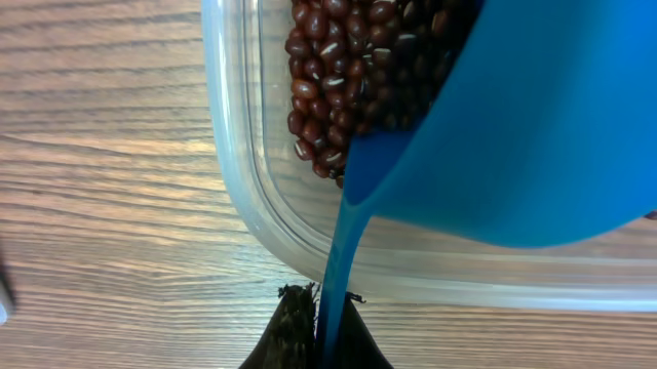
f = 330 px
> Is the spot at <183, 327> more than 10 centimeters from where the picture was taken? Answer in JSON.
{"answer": true}
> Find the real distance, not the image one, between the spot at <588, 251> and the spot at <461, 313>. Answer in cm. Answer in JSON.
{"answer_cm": 6.9}
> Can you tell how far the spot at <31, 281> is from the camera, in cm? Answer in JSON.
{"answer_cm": 18.1}
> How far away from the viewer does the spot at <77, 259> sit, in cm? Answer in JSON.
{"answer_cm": 17.5}
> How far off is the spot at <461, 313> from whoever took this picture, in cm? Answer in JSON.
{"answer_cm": 17.9}
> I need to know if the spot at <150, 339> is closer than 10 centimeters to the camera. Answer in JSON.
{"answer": false}
